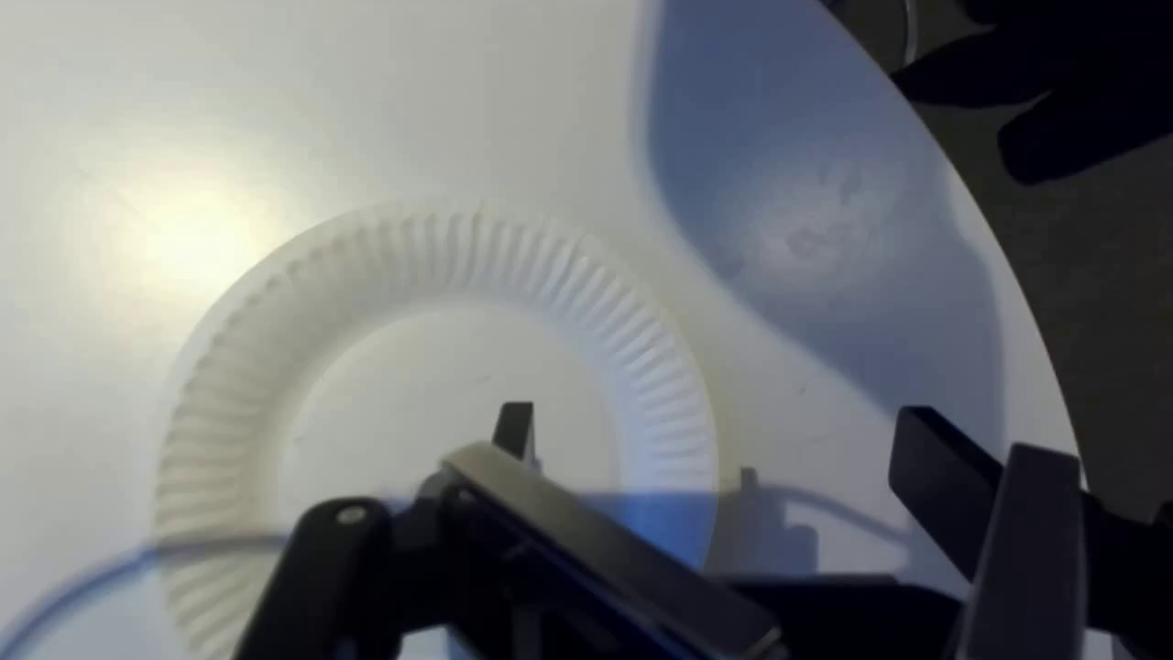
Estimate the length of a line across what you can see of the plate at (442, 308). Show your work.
Real size: about 21.4 cm
Edge pixels: (179, 363), (704, 389)
Apparent size = sqrt((704 - 179)^2 + (389 - 363)^2) = 526 px
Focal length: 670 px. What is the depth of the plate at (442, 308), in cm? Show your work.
Depth = focal length * real size / apparent size = 670 * 21.4 / 526 = 27.3 cm
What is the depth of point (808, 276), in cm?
33.9
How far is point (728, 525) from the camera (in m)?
0.32
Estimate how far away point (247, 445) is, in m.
0.26
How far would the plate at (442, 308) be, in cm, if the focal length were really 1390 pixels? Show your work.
Depth = focal length * real size / apparent size = 1390 * 21.4 / 526 = 56.6 cm
